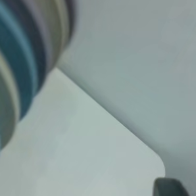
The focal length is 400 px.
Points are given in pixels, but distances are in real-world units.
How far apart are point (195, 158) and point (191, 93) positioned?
0.148 meters

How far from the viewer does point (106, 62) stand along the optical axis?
0.581m

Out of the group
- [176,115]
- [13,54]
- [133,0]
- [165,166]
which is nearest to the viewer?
[13,54]

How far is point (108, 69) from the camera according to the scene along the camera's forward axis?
0.588 meters

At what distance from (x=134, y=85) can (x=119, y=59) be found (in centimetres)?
5.0

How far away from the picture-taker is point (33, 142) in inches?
21.91

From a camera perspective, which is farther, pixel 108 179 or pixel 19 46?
pixel 108 179

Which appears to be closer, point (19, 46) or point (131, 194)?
point (19, 46)

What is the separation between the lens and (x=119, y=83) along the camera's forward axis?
0.603 m

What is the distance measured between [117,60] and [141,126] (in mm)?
137

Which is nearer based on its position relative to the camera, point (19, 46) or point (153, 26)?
point (19, 46)

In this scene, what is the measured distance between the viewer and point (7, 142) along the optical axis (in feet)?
1.215

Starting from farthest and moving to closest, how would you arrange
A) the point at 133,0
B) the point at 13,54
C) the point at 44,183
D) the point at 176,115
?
the point at 176,115 > the point at 44,183 > the point at 133,0 > the point at 13,54

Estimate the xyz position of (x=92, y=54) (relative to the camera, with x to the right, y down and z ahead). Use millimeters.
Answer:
(-8, -62, 580)

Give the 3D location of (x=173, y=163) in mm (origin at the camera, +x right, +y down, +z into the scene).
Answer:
(128, 112, 695)

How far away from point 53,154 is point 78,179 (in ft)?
0.176

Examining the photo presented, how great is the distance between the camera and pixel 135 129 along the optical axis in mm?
664

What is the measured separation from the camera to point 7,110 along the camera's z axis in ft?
1.125

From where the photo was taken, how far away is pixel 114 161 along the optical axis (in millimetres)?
643

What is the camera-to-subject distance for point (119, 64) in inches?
22.55

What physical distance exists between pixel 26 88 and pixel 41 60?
3.2cm

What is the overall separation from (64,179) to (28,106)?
0.215m

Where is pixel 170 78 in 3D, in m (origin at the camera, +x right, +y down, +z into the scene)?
(0.099, -0.027, 0.556)
